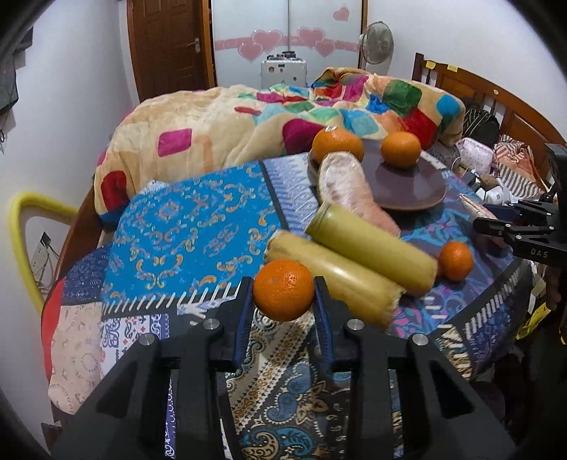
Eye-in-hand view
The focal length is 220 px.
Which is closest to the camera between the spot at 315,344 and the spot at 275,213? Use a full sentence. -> Between the spot at 315,344 and the spot at 275,213, the one more in the foreground is the spot at 315,344.
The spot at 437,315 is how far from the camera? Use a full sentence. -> From where the picture was taken, the spot at 437,315 is about 13.4 cm away.
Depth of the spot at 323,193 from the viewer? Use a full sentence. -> The distance between the lens and the spot at 323,193 is 20.2 cm.
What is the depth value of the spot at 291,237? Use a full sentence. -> From where the picture was taken, the spot at 291,237 is about 16.6 cm away.
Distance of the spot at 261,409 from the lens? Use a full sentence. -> From the lens, the spot at 261,409 is about 9.9 cm away.
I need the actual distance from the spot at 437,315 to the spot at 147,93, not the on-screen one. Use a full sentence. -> The distance from the spot at 437,315 to the spot at 147,93 is 291.1 cm.
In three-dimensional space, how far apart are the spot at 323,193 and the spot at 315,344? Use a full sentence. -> The 3D distance between the spot at 323,193 and the spot at 315,344 comes to 13.3 cm.
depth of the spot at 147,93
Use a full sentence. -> From the look of it, the spot at 147,93 is 180.2 cm from the camera.
